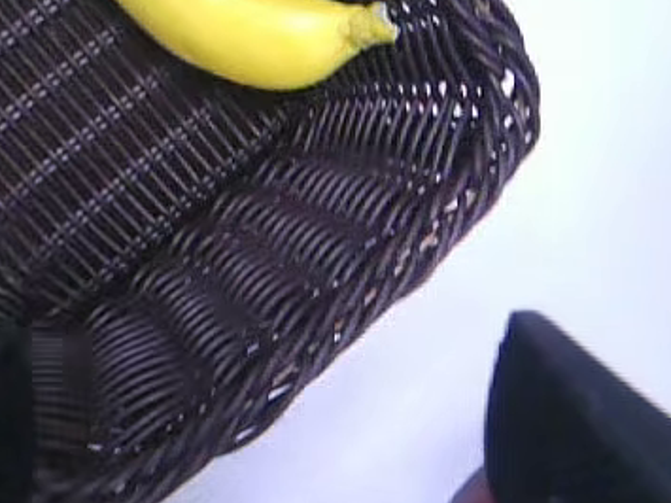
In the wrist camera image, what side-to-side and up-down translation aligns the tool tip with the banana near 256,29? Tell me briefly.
Translate 0.0 in left and 0.4 in up.

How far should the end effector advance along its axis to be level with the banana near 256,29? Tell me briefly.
6.3 in along the approach axis.

